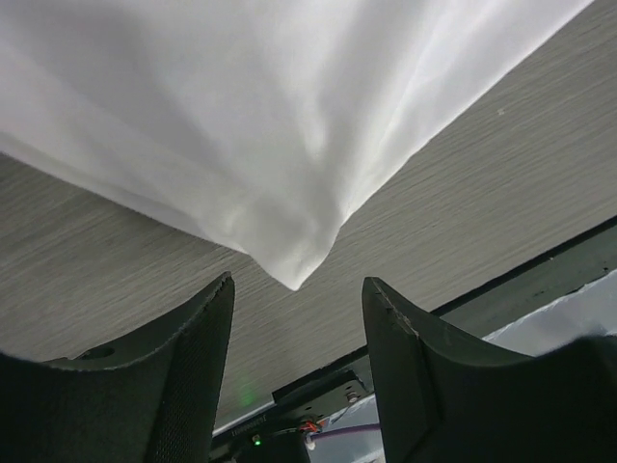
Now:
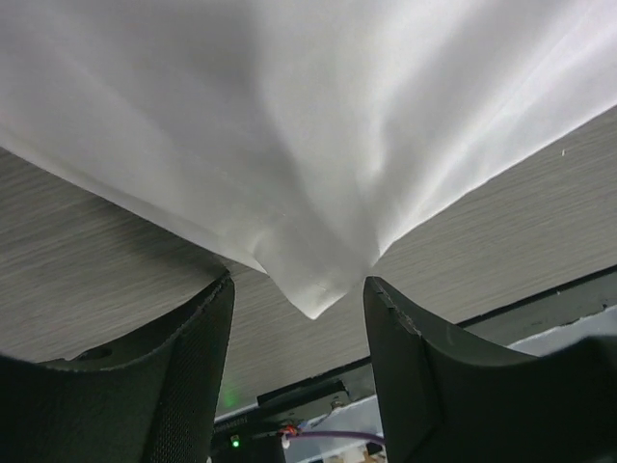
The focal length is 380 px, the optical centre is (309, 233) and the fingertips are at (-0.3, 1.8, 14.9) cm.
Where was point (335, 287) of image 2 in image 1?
[309, 257]
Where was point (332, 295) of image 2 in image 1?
[307, 265]
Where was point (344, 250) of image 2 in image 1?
[311, 222]
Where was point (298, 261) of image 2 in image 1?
[272, 238]
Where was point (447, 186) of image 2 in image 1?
[391, 150]
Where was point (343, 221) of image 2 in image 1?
[303, 192]
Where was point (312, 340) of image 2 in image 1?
[311, 326]
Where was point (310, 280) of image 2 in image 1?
[285, 252]
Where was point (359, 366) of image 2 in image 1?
[365, 353]
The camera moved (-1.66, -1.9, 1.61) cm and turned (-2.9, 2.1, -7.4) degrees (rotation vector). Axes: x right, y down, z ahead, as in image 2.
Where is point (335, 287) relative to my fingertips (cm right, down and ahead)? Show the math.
In image 1: (309, 257)
Lens distortion: small
With the camera's turn undone = (309, 257) rotated by (2.9, -2.1, 7.4) degrees = (293, 237)
Disparity in y = 237 - 287 = -50 px
Pixels from centre = 237 - 233 = 4 px
Depth = (focal length * move down - pixels from centre * move ahead) / disparity = (380 * (-1.9) - 4 * 1.61) / (-50) = (-722 - 6.44) / (-50) = -728.44 / (-50) = 14.6 cm
Right of the camera = (x - centre x) * depth / focal length = (335 - 309) * 14.6 / 380 = 1.0 cm
Down from the camera = (y - centre y) * depth / focal length = (287 - 233) * 14.6 / 380 = 2.1 cm
Offset = (right, down, depth) - fingertips = (1.0, 2.1, 14.6) - (-0.3, 1.8, 14.9) = (1.3, 0.3, -0.3) cm
Between the fingers? yes
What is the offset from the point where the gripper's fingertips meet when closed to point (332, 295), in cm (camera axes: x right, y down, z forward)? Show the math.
In image 1: (307, 265)
Lens distortion: small
With the camera's turn undone = (307, 265) rotated by (2.9, -2.1, 7.4) degrees = (290, 244)
Disparity in y = 244 - 295 = -51 px
Pixels from centre = 244 - 233 = 11 px
Depth = (focal length * move down - pixels from centre * move ahead) / disparity = (380 * (-1.9) - 11 * 1.61) / (-51) = (-722 - 17.71) / (-51) = -739.71 / (-51) = 14.5 cm
Right of the camera = (x - centre x) * depth / focal length = (332 - 309) * 14.5 / 380 = 0.9 cm
Down from the camera = (y - centre y) * depth / focal length = (295 - 233) * 14.5 / 380 = 2.4 cm
Offset = (right, down, depth) - fingertips = (0.9, 2.4, 14.5) - (-0.3, 1.8, 14.9) = (1.2, 0.6, -0.4) cm
Between the fingers? yes
